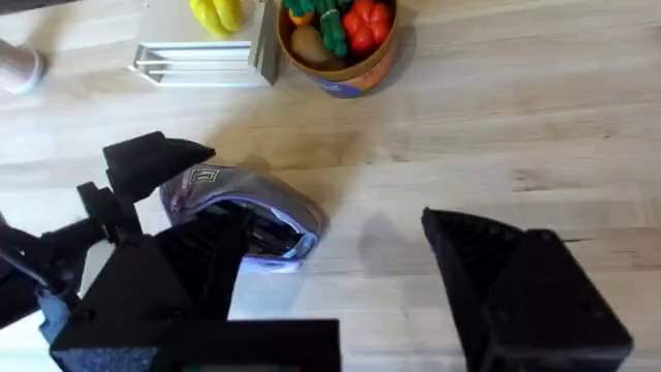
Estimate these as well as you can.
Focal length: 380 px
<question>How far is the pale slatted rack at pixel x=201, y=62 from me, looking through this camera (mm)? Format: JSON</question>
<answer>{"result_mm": 527}</answer>
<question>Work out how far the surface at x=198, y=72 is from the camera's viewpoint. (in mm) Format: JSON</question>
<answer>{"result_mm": 543}</answer>
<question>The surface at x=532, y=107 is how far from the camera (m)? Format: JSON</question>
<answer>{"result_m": 0.45}</answer>
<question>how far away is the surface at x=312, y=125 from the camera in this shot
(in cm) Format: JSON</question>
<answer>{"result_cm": 51}</answer>
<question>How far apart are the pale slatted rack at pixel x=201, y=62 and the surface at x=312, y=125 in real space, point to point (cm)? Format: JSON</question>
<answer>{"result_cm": 18}</answer>
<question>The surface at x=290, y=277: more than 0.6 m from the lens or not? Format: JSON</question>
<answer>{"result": false}</answer>
